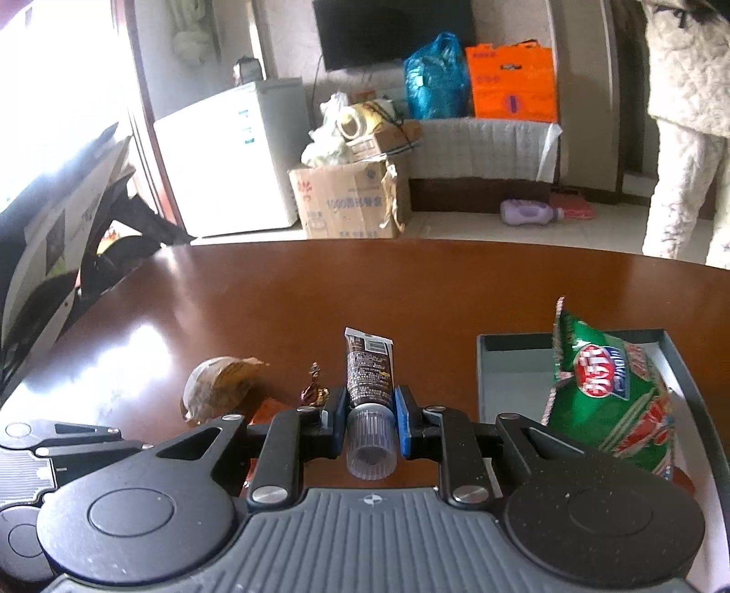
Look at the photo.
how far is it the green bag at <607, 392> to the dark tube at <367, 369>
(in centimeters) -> ~12.7 centimeters
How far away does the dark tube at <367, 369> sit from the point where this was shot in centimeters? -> About 14.1 centimeters from the camera.
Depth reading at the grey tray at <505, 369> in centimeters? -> I'd estimate 24.5 centimeters.
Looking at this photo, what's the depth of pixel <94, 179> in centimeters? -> That's 74.9 centimeters.
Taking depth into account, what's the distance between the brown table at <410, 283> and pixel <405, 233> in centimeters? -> Looks like 125.5 centimeters.
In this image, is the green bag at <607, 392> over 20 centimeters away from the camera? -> no
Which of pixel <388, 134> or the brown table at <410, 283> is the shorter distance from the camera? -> That's the brown table at <410, 283>.
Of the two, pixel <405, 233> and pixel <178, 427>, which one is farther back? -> I'd go with pixel <405, 233>.
